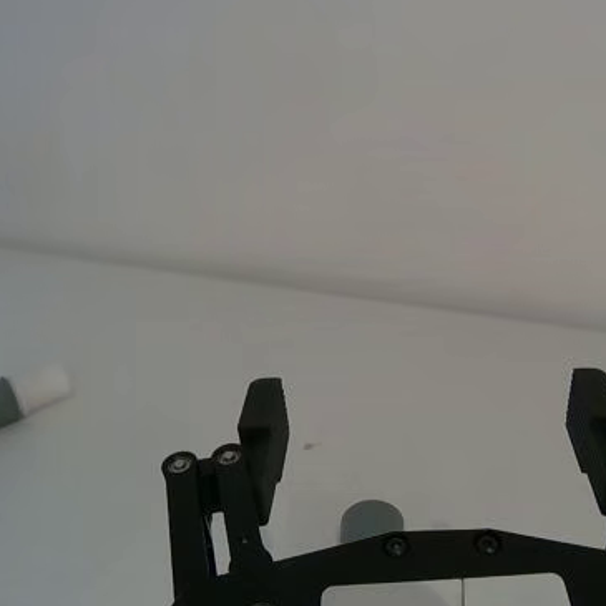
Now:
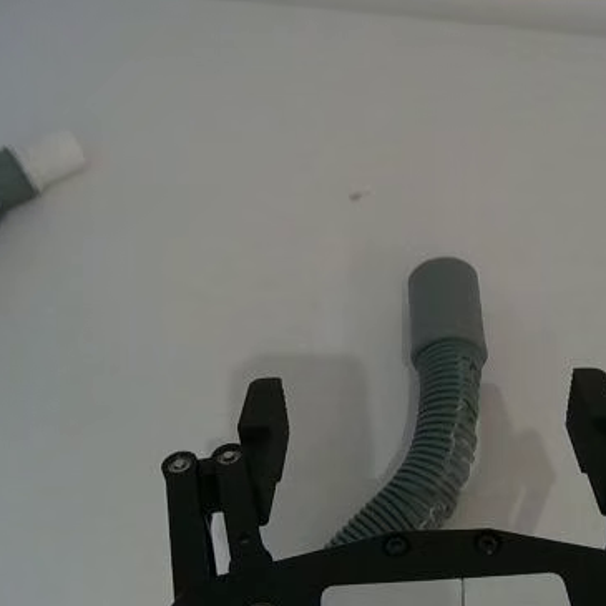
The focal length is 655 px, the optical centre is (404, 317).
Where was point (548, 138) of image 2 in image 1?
[479, 397]
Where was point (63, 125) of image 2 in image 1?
[60, 361]
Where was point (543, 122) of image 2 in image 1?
[476, 383]
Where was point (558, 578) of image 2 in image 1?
on the gripper
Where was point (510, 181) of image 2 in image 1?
[442, 432]
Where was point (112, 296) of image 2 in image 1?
[65, 512]
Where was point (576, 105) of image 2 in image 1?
[506, 371]
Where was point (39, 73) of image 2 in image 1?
[50, 319]
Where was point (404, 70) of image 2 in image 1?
[361, 335]
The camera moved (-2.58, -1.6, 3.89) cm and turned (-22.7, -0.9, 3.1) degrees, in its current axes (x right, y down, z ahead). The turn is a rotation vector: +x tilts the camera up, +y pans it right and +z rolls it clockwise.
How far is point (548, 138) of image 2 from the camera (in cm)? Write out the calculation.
Match in image 1: (479, 397)
Lens distortion: small
Corrected for the turn = (479, 397) rotated by (22.7, 0.9, -3.1) degrees = (489, 128)
Parallax in x = 489 - 548 = -59 px
Pixels from centre = 489 - 404 = 85 px
Depth = (focal length × move right - pixels from centre × move ahead) / parallax = (655 × (-2.58) - 85 × 3.89) / (-59) = (-1689.9 - 330.65) / (-59) = -2020.55 / (-59) = 34.2 cm
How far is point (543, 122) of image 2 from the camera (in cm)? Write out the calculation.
Match in image 1: (476, 383)
Lens distortion: small
Corrected for the turn = (476, 383) rotated by (22.7, 0.9, -3.1) degrees = (486, 113)
Parallax in x = 486 - 543 = -57 px
Pixels from centre = 486 - 404 = 82 px
Depth = (focal length × move right - pixels from centre × move ahead) / parallax = (655 × (-2.58) - 82 × 3.89) / (-57) = (-1689.9 - 318.98) / (-57) = -2008.88 / (-57) = 35.2 cm
